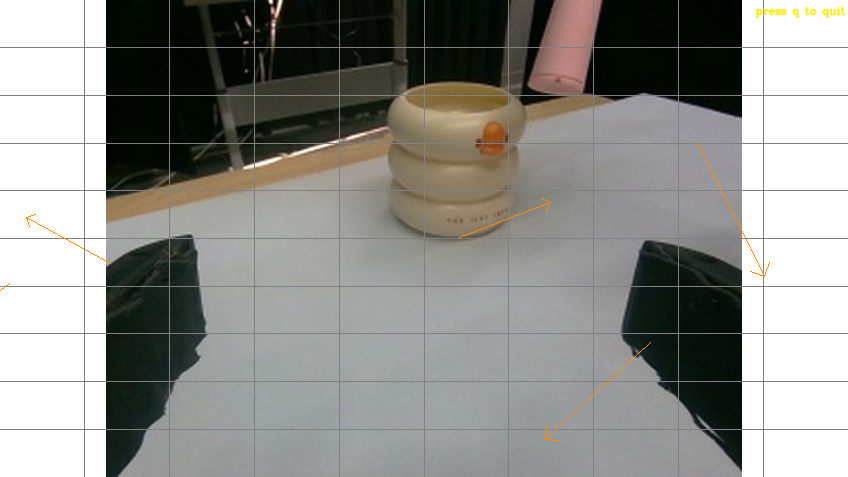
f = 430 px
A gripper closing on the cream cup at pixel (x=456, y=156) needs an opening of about 0.10 m.
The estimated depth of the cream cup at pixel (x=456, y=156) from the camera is 0.30 m.
